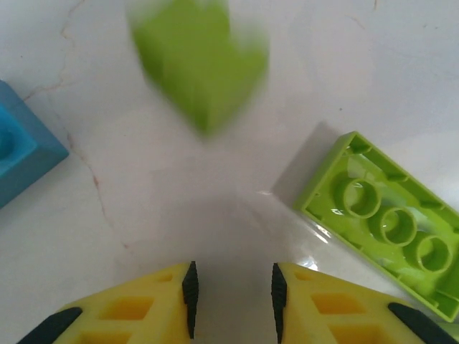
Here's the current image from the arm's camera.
TCP lateral offset to the blue lego @ [31, 150]: left 2.1 inches
